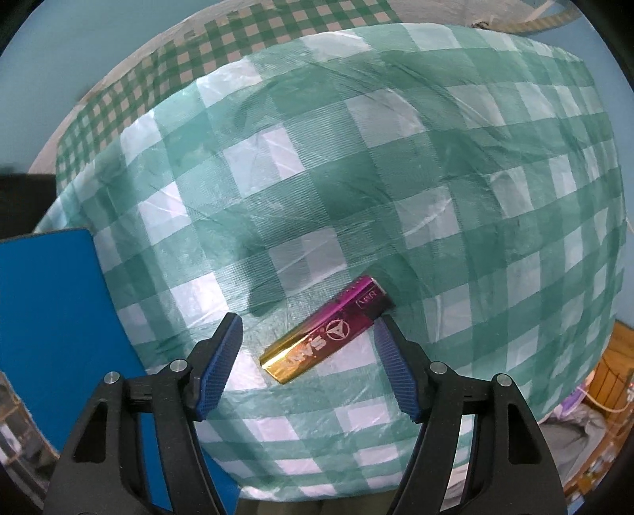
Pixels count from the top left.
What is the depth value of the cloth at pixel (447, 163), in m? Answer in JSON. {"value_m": 0.109}
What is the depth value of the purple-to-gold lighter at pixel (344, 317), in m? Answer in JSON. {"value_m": 0.117}
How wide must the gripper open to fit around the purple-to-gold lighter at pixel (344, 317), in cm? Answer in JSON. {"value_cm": 2.2}
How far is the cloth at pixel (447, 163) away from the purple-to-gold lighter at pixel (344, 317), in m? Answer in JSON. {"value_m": 0.098}
